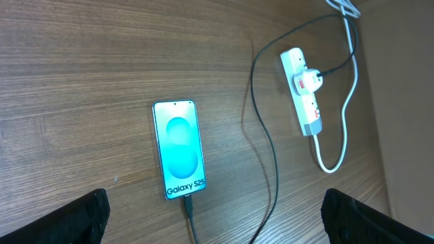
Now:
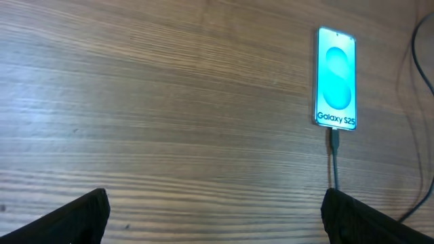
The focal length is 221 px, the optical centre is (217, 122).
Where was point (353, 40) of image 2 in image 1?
[193, 102]
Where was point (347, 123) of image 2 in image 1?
[197, 185]
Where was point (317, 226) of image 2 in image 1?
out of view
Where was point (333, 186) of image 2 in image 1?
[194, 242]
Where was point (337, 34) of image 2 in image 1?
[174, 103]
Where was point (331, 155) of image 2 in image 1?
[188, 218]
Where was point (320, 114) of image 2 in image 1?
[169, 190]
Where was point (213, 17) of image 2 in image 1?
[17, 141]
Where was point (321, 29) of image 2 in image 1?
[156, 104]
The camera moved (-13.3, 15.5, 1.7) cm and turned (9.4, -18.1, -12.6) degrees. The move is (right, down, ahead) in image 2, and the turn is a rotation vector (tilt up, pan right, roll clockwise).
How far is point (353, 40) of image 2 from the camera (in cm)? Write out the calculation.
Same point in image 1: (193, 102)
Lens distortion: small
Corrected for the turn = (193, 102) rotated by (-9.4, 18.1, 12.6) degrees = (264, 141)
Disparity in y = 141 - 40 = 101 px
Pixels from centre = 141 - 122 = 19 px
Depth = (focal length * move down - pixels from centre * move ahead) / disparity = (221 * 15.5 - 19 * 1.7) / 101 = (3425.5 - 32.3) / 101 = 3393.2 / 101 = 33.6 cm
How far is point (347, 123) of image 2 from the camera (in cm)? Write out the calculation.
Same point in image 1: (197, 185)
Lens distortion: small
Corrected for the turn = (197, 185) rotated by (-9.4, 18.1, 12.6) degrees = (249, 229)
Disparity in y = 229 - 123 = 106 px
Pixels from centre = 229 - 122 = 107 px
Depth = (focal length * move down - pixels from centre * move ahead) / disparity = (221 * 15.5 - 107 * 1.7) / 106 = (3425.5 - 181.9) / 106 = 3243.6 / 106 = 30.6 cm
